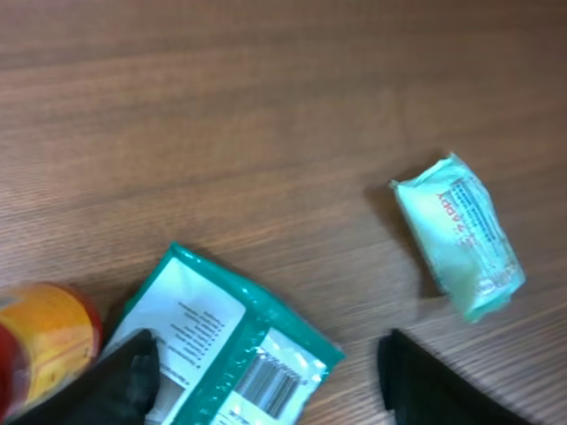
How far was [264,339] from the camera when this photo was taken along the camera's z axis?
0.253 m

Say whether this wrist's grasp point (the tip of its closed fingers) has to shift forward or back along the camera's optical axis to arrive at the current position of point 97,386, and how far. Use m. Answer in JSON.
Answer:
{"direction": "back", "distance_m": 0.028}

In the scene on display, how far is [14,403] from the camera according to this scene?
0.119 metres

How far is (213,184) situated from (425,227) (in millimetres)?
158

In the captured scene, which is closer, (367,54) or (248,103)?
(248,103)

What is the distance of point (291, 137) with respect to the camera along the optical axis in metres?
0.297

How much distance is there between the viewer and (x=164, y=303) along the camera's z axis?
23.7 cm

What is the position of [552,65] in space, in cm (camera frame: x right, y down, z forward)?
(27.0, -14.8, 38.8)

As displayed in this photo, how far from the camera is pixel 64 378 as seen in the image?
157mm

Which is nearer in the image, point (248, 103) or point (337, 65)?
point (248, 103)

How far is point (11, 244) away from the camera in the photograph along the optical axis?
23.3cm

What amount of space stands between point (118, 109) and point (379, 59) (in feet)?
0.715

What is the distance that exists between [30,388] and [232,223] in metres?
0.162

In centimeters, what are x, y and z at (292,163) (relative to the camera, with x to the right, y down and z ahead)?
(0.7, -3.7, 29.4)

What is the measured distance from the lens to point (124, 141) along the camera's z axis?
0.861 feet

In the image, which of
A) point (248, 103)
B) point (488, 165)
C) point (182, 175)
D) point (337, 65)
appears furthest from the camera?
point (488, 165)

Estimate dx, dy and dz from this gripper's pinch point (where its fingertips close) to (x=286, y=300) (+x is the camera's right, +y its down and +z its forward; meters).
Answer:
(0.005, 0.029, 0.179)

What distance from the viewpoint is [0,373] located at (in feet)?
0.366

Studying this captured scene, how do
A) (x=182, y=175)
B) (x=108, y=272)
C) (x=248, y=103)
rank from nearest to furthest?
1. (x=108, y=272)
2. (x=182, y=175)
3. (x=248, y=103)

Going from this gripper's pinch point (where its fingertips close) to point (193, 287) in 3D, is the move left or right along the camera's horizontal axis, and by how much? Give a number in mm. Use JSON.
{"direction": "left", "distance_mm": 55}

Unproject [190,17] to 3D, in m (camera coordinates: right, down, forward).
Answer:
(-0.071, -0.150, 0.291)

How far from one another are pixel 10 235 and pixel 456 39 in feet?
1.302

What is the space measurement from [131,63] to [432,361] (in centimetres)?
27.8

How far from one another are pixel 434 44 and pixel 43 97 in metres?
0.324

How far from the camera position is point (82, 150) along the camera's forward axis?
25.3cm

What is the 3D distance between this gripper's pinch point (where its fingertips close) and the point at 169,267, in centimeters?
16.6

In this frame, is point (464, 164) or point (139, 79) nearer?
point (139, 79)
